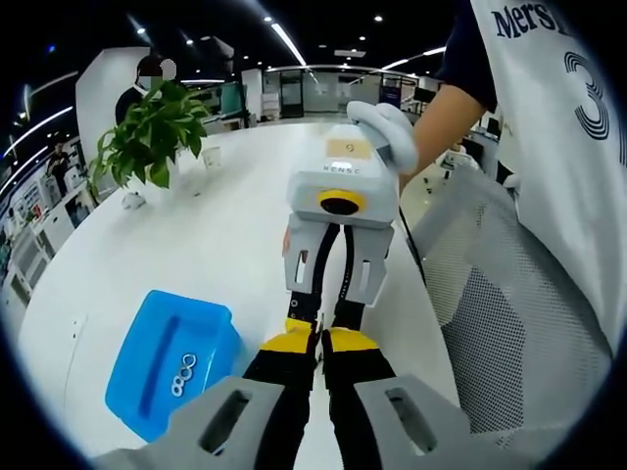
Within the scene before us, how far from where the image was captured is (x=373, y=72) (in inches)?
182.14

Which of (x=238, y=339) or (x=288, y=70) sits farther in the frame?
(x=288, y=70)

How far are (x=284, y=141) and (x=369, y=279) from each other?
0.945 meters

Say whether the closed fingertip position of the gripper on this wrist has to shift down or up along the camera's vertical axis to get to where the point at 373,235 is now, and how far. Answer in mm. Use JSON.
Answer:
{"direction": "up", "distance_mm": 59}

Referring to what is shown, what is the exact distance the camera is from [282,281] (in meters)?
0.273

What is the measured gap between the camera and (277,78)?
16.121ft

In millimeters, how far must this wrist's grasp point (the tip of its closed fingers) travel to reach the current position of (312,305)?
39

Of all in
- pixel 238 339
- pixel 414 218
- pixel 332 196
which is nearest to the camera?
pixel 332 196

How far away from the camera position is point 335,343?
0.093m

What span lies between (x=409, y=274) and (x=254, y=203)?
1.137 feet

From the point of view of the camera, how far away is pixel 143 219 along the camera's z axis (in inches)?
16.26

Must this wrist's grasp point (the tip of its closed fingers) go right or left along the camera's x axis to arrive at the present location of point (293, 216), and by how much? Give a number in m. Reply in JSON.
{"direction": "left", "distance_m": 0.023}

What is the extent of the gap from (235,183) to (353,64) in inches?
255.36

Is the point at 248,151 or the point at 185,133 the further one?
the point at 248,151

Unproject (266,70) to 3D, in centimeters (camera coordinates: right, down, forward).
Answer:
(-154.8, -510.5, 468.8)

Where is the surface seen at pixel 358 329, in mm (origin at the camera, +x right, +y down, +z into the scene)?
(31, 71, 144)

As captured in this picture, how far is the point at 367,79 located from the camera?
4.813 m

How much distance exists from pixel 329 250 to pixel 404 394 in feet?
0.446

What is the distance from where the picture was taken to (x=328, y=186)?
109 millimetres

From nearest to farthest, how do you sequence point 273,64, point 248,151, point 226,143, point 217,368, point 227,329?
point 217,368 → point 227,329 → point 248,151 → point 226,143 → point 273,64

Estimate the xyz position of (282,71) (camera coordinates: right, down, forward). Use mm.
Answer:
(-1058, -5005, 4769)

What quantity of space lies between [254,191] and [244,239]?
0.189 meters

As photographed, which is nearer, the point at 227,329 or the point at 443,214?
the point at 227,329

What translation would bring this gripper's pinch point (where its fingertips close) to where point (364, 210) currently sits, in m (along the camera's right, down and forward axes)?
(0.025, -0.074, 0.007)

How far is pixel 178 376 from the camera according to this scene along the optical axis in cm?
14.8

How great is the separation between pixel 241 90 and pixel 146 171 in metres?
1.429

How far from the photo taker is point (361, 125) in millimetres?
118
